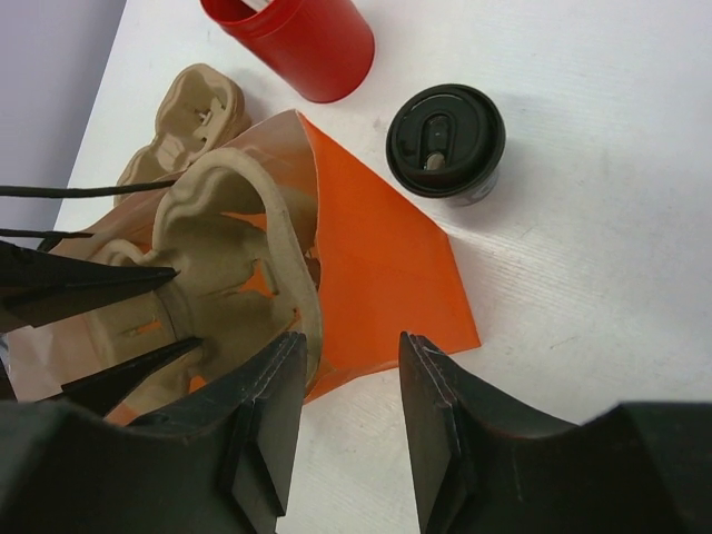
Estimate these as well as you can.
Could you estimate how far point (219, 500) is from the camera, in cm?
6.1 cm
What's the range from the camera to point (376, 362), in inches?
7.8 in
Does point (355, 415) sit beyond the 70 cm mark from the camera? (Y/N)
N
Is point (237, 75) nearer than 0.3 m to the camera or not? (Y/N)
N
